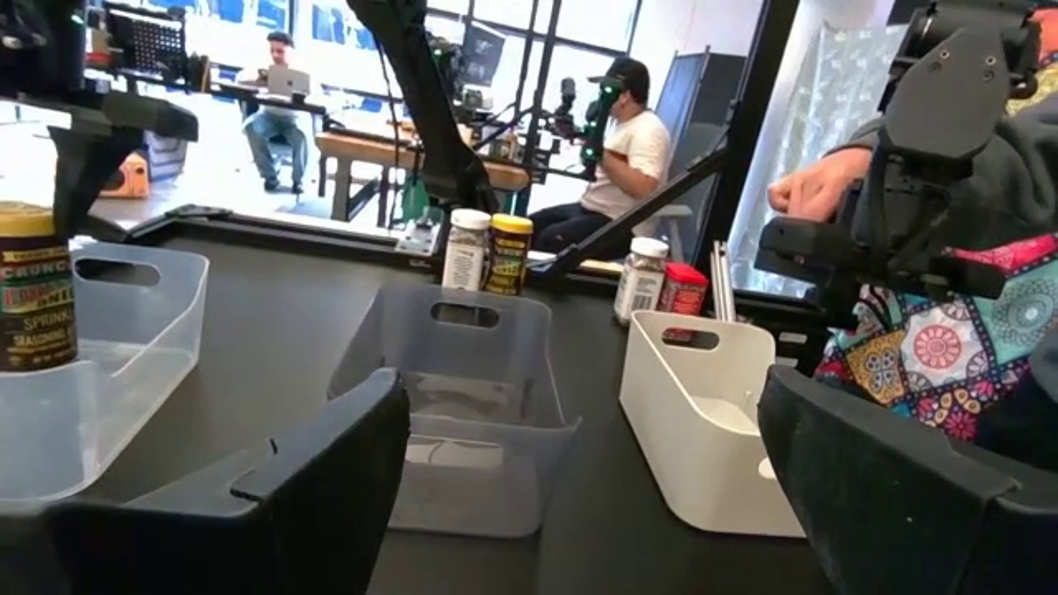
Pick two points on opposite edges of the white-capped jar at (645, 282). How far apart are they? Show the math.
True size: about 5.1 cm
Opposite edges: (622, 277), (662, 287)
Size in the image = sqrt((662 - 622)^2 + (287 - 277)^2) = 41 px
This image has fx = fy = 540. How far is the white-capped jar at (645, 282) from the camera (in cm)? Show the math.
Depth = focal length * true size / size in the image = 540 * 5.1 / 41 = 67.2 cm
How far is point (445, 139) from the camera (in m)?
0.659
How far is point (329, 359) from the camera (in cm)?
49.7
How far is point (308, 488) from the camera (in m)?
0.066
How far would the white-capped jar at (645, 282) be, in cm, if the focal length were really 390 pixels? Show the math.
Depth = focal length * true size / size in the image = 390 * 5.1 / 41 = 48.5 cm
